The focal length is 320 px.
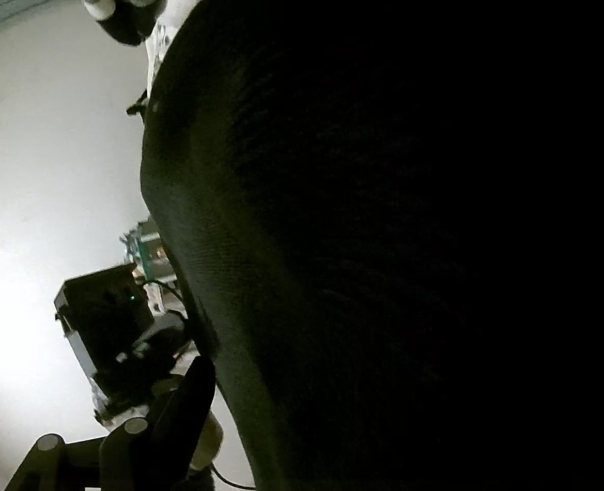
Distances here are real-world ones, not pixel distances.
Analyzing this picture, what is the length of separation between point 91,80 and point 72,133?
35.6 cm

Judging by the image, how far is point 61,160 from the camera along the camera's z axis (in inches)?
55.75

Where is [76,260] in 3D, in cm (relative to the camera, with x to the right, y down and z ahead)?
(-131.7, 5.5, 152.0)

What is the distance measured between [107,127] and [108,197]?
43.1 cm

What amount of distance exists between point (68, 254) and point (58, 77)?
111.7cm

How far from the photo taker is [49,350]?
1.461m

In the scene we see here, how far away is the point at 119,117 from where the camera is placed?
5.139ft

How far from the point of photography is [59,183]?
1425 mm

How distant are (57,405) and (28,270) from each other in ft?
3.205

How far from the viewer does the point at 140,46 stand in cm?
155.8

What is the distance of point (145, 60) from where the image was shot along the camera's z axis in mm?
1595

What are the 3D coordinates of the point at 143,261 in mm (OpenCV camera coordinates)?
(-731, 60, 1341)

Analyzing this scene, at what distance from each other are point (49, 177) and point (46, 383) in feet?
4.414

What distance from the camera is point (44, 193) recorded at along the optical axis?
138.1 centimetres

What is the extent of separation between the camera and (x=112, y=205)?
1596mm

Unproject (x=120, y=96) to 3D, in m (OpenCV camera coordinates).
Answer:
(-1.088, -0.941, 1.555)

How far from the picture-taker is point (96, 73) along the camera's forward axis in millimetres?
1444

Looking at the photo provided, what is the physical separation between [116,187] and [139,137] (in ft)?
1.071
